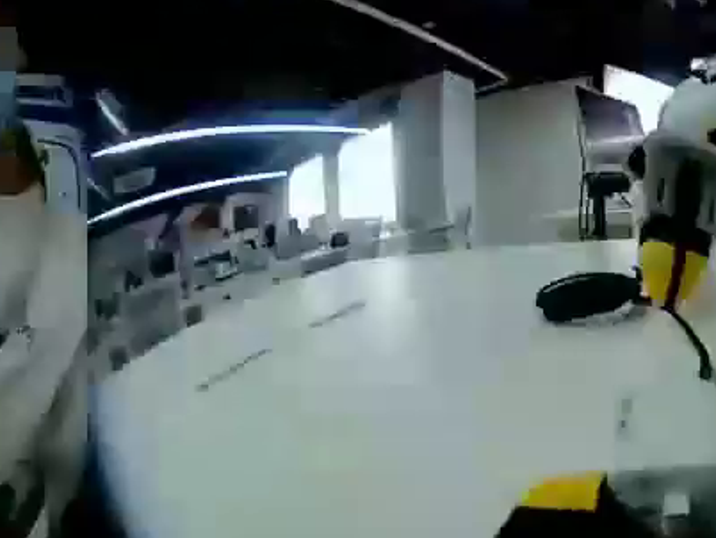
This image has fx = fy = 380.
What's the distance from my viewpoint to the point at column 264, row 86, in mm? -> 4039 mm
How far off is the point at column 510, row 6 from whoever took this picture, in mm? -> 2690 mm
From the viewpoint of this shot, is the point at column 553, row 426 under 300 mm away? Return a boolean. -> true
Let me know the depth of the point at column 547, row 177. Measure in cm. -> 365.1 cm
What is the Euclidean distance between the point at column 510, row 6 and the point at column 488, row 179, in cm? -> 206.4 cm
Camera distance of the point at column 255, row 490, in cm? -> 13.0 cm
